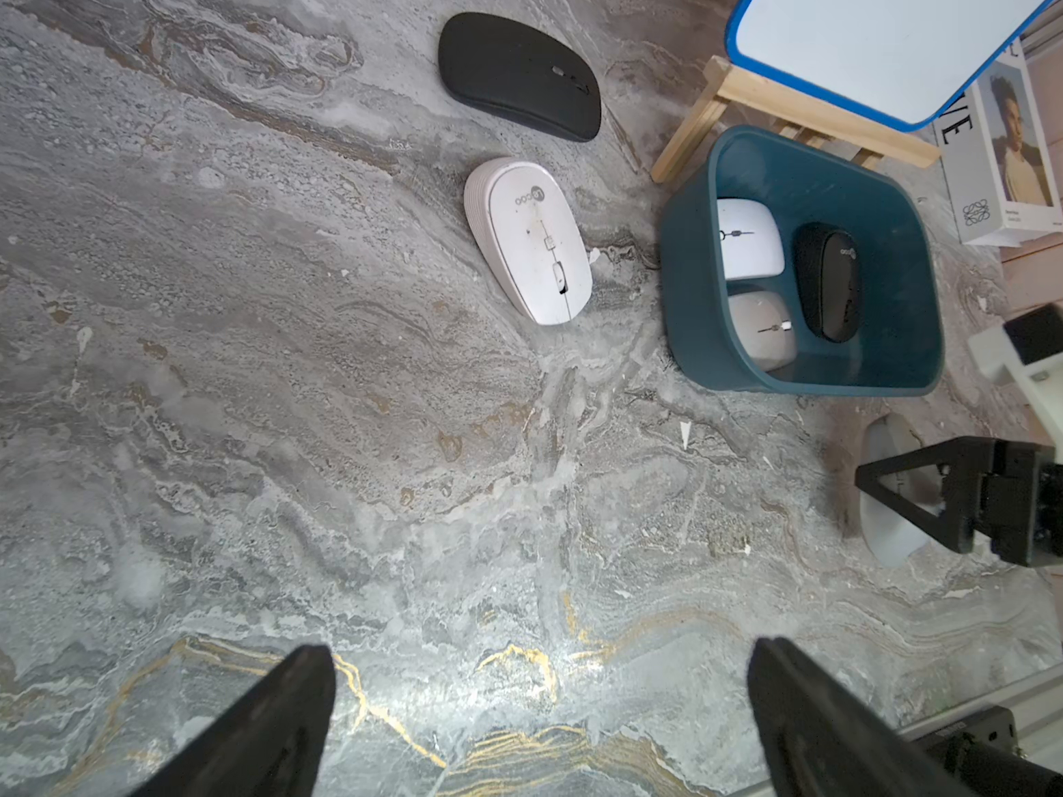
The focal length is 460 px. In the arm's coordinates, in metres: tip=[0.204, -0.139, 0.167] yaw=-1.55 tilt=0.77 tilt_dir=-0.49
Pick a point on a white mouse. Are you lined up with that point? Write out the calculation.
White mouse: at (749, 240)
Spot straight below the gripper: (411, 556)
Gap right in the image ≈ 0.222 m
Gap up in the image ≈ 0.195 m
Image right, in the arm's axes = (cos(yaw), sin(yaw)) = (cos(-1.55), sin(-1.55)) = (0.021, -1.000)
Image up, in the arm's axes = (-sin(yaw), cos(yaw)) = (1.000, 0.021)
Move = gap right · image right + gap up · image up = 0.222 · (0.021, -1.000) + 0.195 · (1.000, 0.021) = (0.200, -0.218) m
Goal = tip + move = (0.204, -0.139) + (0.200, -0.218) = (0.404, -0.357) m
Distance to move = √(0.200² + (-0.218)²) = 0.296 m
Lined up (within 0.02 m)? 0.296 ≥ 0.02, so no
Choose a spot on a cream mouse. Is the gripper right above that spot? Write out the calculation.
Cream mouse: at (764, 328)
Spot straight below the gripper: (411, 556)
Gap right in the image ≈ 0.235 m
Gap up in the image ≈ 0.136 m
Image right, in the arm's axes = (cos(yaw), sin(yaw)) = (cos(-1.55), sin(-1.55)) = (0.021, -1.000)
Image up, in the arm's axes = (-sin(yaw), cos(yaw)) = (1.000, 0.021)
Move = gap right · image right + gap up · image up = 0.235 · (0.021, -1.000) + 0.136 · (1.000, 0.021) = (0.141, -0.232) m
Goal = tip + move = (0.204, -0.139) + (0.141, -0.232) = (0.345, -0.371) m
Distance to move = √(0.141² + (-0.232)²) = 0.271 m
Lined up (within 0.02 m)? 0.271 ≥ 0.02, so no
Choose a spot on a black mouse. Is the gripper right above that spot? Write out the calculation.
Black mouse: at (828, 283)
Spot straight below the gripper: (411, 556)
Gap right in the image ≈ 0.316 m
Gap up in the image ≈ 0.183 m
Image right, in the arm's axes = (cos(yaw), sin(yaw)) = (cos(-1.55), sin(-1.55)) = (0.021, -1.000)
Image up, in the arm's axes = (-sin(yaw), cos(yaw)) = (1.000, 0.021)
Move = gap right · image right + gap up · image up = 0.316 · (0.021, -1.000) + 0.183 · (1.000, 0.021) = (0.190, -0.312) m
Goal = tip + move = (0.204, -0.139) + (0.190, -0.312) = (0.394, -0.451) m
Distance to move = √(0.190² + (-0.312)²) = 0.365 m
Lined up (within 0.02 m)? 0.365 ≥ 0.02, so no
